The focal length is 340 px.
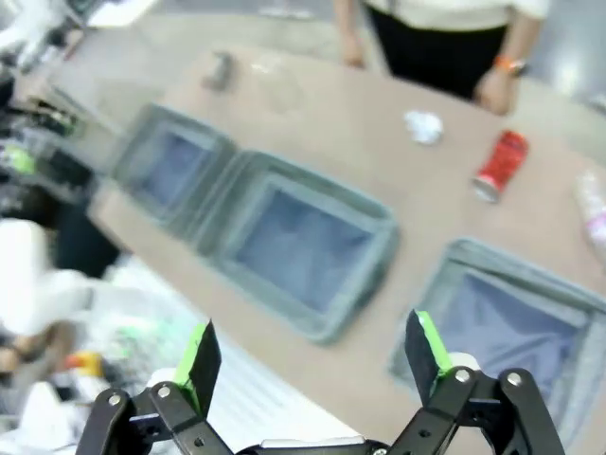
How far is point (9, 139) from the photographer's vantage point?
1.587 metres

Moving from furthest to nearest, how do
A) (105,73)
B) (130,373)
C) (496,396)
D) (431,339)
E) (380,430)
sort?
(105,73)
(130,373)
(380,430)
(431,339)
(496,396)

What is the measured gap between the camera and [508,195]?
49.7cm

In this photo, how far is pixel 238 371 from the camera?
703mm

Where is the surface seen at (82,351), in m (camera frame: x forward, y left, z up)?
(0.826, 0.621, -0.327)

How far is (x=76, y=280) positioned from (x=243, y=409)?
1.521 feet

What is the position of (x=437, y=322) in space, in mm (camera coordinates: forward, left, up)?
(466, -200, -124)

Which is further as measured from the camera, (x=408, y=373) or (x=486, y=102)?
(x=486, y=102)

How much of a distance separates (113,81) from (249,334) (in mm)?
3181

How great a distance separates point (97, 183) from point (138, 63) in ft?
4.681

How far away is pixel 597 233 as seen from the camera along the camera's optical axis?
15.33 inches

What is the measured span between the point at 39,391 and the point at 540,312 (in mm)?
1256

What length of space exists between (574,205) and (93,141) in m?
2.941

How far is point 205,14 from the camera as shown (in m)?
2.648

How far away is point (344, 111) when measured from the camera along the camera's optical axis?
664 mm

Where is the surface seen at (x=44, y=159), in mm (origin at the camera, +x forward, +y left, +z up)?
(1640, 1521, 460)

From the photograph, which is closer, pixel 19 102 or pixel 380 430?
pixel 380 430

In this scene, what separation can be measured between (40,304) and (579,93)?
83.31 inches

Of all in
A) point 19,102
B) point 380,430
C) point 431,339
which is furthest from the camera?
point 19,102

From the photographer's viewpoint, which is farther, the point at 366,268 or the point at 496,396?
the point at 366,268

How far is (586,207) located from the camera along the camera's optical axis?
428mm

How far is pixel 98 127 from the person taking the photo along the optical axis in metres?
2.419

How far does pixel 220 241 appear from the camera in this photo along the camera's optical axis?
620 millimetres
